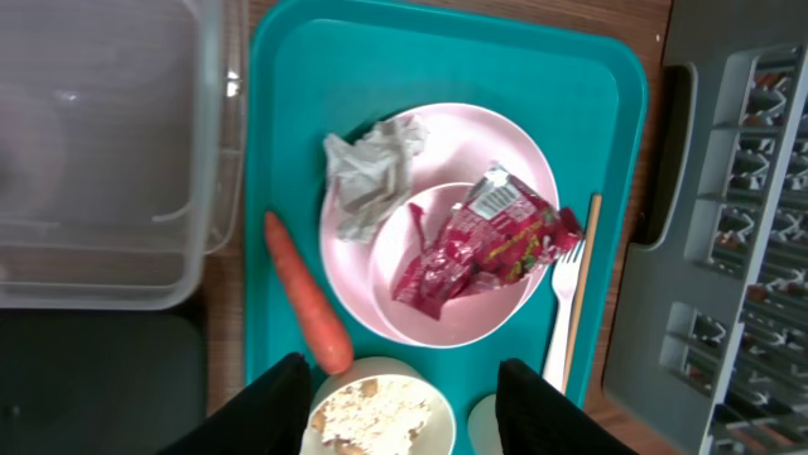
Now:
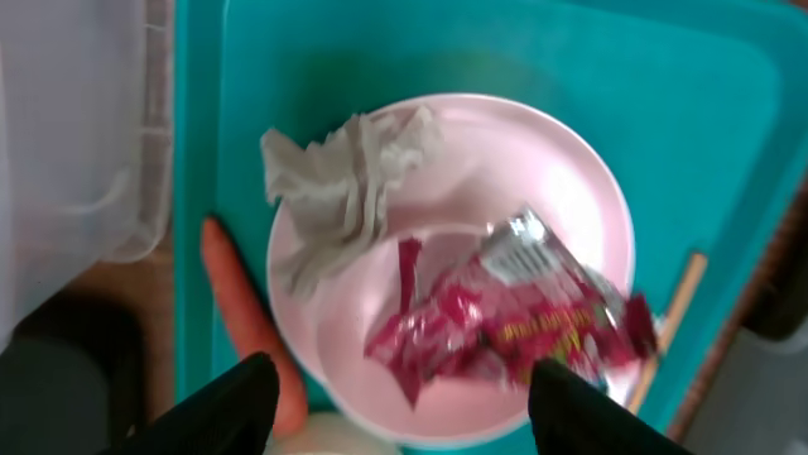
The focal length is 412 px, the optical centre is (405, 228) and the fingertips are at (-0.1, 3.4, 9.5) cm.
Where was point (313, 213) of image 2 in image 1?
[361, 187]
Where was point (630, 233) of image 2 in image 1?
[553, 178]
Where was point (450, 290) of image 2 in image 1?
[449, 234]
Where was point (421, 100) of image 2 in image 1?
[414, 110]
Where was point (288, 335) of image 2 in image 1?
[337, 293]
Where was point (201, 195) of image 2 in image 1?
[262, 197]
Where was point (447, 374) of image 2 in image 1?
[456, 297]
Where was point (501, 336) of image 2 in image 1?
[488, 258]
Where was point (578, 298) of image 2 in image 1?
[534, 212]
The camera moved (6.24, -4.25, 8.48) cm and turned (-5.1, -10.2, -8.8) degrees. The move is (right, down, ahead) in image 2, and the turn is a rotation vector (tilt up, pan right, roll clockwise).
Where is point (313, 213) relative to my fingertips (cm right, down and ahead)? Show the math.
In image 1: (361, 187)
Lens distortion: small
With the camera's turn undone = (361, 187) rotated by (5.1, 10.2, 8.8) degrees = (444, 149)
Shift in x = 444 - 313 = 131 px
Pixels from centre = 444 - 405 = 39 px
Depth = (focal length * move right - pixels from centre * move ahead) / shift = (412 * 6.24 - 39 * 8.48) / 131 = (2570.88 - 330.72) / 131 = 2240.16 / 131 = 17.1 cm
Right of the camera = (x - centre x) * depth / focal length = (313 - 405) * 17.1 / 412 = -3.8 cm
Down from the camera = (y - centre y) * depth / focal length = (213 - 228) * 17.1 / 412 = -0.6 cm
From the fingertips = (right, down, depth) - fingertips = (-3.8, -0.6, 17.1) - (-0.1, 3.4, 9.5) = (-3.7, -4.0, 7.6) cm
Between the fingers? no
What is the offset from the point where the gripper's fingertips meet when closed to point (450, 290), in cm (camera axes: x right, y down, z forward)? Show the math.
In image 1: (449, 234)
Lens distortion: small
With the camera's turn undone = (449, 234) rotated by (5.1, 10.2, 8.8) degrees = (527, 210)
Shift in y = 210 - 290 = -80 px
Pixels from centre = 210 - 228 = -18 px
Depth = (focal length * move down - pixels from centre * move ahead) / shift = (412 * (-4.25) - (-18) * 8.48) / (-80) = (-1751 - (-152.64)) / (-80) = -1598.36 / (-80) = 20.0 cm
Right of the camera = (x - centre x) * depth / focal length = (450 - 405) * 20.0 / 412 = 2.2 cm
Down from the camera = (y - centre y) * depth / focal length = (290 - 228) * 20.0 / 412 = 3.0 cm
From the fingertips = (right, down, depth) - fingertips = (2.2, 3.0, 20.0) - (-0.1, 3.4, 9.5) = (2.3, -0.4, 10.5) cm
Between the fingers? no
